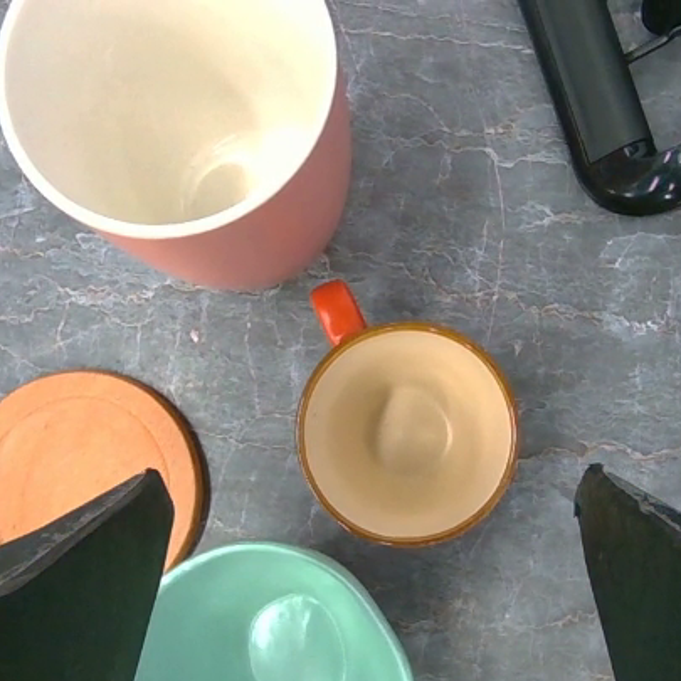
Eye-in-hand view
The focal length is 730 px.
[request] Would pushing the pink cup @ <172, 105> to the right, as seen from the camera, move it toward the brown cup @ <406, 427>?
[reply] yes
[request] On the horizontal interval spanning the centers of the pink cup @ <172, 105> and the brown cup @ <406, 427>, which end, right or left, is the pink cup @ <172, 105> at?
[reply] left
